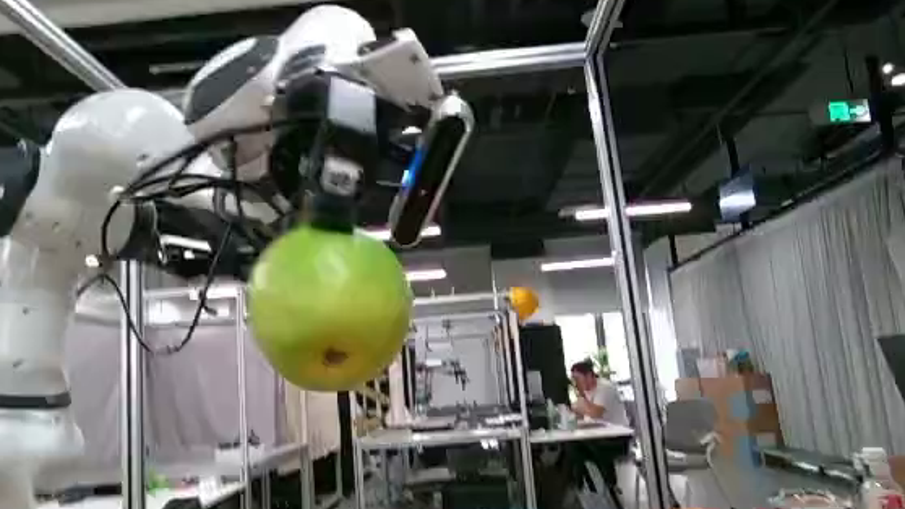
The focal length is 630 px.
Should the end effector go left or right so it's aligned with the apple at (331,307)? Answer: left
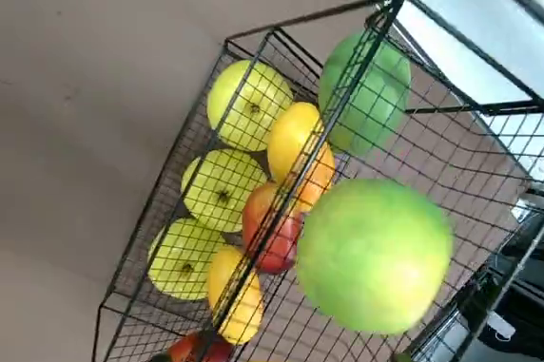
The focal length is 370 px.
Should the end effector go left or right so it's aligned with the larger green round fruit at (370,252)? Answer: right
